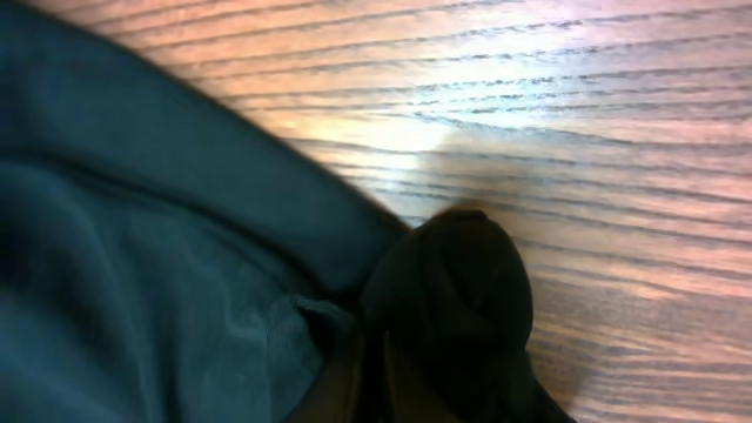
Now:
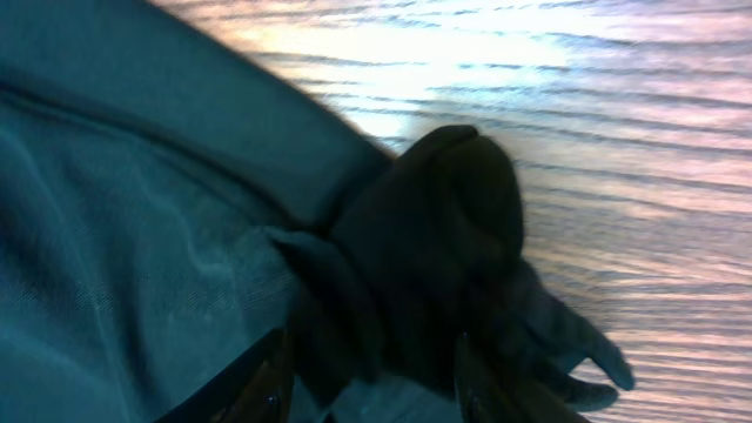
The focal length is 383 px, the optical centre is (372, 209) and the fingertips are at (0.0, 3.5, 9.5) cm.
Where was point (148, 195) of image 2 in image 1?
[192, 263]
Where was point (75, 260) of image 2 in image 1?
[125, 321]
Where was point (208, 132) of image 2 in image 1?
[251, 207]
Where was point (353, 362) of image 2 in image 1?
out of view
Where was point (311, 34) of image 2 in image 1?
[345, 125]
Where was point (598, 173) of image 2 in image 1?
[605, 255]
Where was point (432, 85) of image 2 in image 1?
[452, 172]
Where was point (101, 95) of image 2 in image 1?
[159, 173]
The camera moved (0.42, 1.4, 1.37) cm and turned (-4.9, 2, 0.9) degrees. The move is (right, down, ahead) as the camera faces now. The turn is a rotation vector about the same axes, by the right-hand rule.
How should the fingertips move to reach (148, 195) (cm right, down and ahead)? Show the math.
In image 1: (192, 263)
Lens distortion: small
Corrected for the turn = (192, 263) rotated by (4.9, -2, -0.9) degrees = (178, 233)
Parallax in y = 233 - 195 = 38 px
Pixels from centre = 233 - 209 = 24 px
Depth = (focal length · move down - pixels from centre · move ahead) / parallax = (383 · 1.4 - 24 · 1.37) / 38 = (536.2 - 32.88) / 38 = 503.32 / 38 = 13.2 cm
Right of the camera = (x - centre x) · depth / focal length = (148 - 372) · 13.2 / 383 = -7.7 cm
Down from the camera = (y - centre y) · depth / focal length = (195 - 209) · 13.2 / 383 = -0.5 cm
Offset = (right, down, depth) - fingertips = (-7.7, -0.5, 13.2) - (0.0, 3.5, 9.5) = (-7.7, -4.0, 3.7) cm
Between the fingers? no
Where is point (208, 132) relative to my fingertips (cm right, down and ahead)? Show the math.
In image 1: (251, 207)
Lens distortion: small
Corrected for the turn = (251, 207) rotated by (4.9, -2, -0.9) degrees = (235, 176)
Parallax in y = 176 - 132 = 44 px
Pixels from centre = 176 - 209 = -33 px
Depth = (focal length · move down - pixels from centre · move ahead) / parallax = (383 · 1.4 - (-33) · 1.37) / 44 = (536.2 - (-45.21)) / 44 = 581.41 / 44 = 13.2 cm
Right of the camera = (x - centre x) · depth / focal length = (208 - 372) · 13.2 / 383 = -5.7 cm
Down from the camera = (y - centre y) · depth / focal length = (132 - 209) · 13.2 / 383 = -2.7 cm
Offset = (right, down, depth) - fingertips = (-5.7, -2.7, 13.2) - (0.0, 3.5, 9.5) = (-5.7, -6.2, 3.7) cm
Between the fingers? no
